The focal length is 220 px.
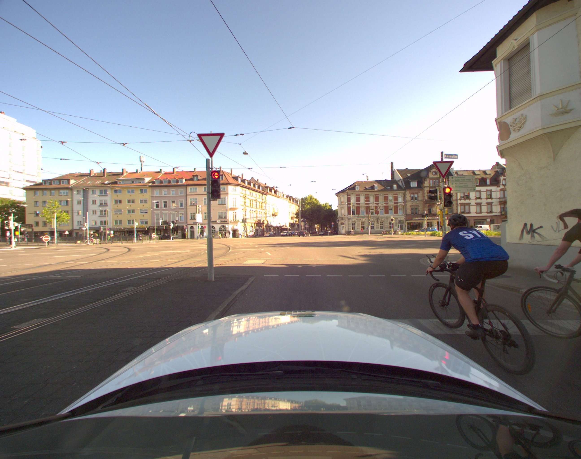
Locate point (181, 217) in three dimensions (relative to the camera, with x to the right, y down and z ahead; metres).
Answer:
(-30.44, -2.74, 58.78)

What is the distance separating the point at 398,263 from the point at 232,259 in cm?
758

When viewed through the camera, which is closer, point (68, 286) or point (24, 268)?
point (68, 286)

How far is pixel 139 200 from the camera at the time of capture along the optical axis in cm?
5864

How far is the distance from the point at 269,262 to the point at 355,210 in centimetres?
5149

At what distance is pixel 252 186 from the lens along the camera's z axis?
229 ft

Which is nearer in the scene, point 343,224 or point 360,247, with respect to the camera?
point 360,247

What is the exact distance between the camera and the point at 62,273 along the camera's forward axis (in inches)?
312

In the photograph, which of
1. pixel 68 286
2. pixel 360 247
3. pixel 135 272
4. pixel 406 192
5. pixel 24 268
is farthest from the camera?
pixel 406 192

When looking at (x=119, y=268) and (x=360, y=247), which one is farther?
(x=360, y=247)

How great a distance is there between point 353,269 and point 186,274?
5859mm

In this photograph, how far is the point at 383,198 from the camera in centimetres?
5757

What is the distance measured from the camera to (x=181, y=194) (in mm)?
58455

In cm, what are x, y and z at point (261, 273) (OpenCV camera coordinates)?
(-113, 151, 737)

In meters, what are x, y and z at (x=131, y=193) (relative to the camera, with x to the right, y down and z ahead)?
(-43.92, -9.26, 58.56)

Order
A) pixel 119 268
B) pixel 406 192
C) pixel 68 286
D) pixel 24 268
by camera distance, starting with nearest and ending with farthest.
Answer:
pixel 68 286, pixel 119 268, pixel 24 268, pixel 406 192

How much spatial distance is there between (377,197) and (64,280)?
194 feet

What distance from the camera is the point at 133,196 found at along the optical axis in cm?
5846

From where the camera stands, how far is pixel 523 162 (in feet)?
22.7

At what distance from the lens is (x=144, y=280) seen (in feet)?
21.1

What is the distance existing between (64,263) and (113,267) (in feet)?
14.1

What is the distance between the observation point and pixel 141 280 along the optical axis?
6387 mm

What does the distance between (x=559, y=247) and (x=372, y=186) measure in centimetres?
6027
